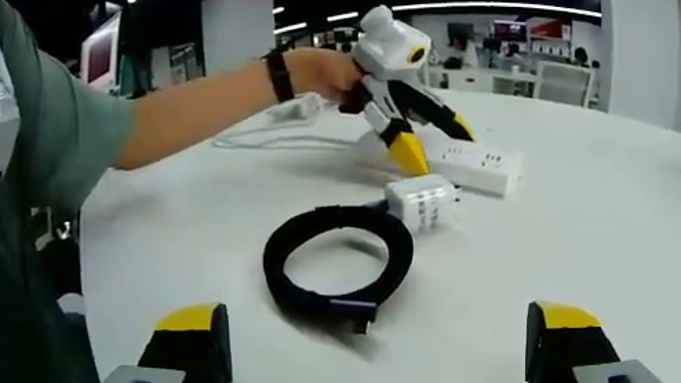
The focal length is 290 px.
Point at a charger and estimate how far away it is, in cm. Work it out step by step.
Pixel: (422, 201)
Opposite edges: (401, 181), (440, 215)
Span in the image = √((440 − 401)² + (215 − 181)²) = 52 px
Real span ≈ 4.1 cm
Distance = focal length × real span / span in the image = 290 × 4.1 / 52 = 22.9 cm
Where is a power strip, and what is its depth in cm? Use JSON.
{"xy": [480, 167], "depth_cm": 28.6}
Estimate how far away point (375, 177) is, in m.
0.35
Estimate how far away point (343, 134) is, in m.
0.53
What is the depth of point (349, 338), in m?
0.15
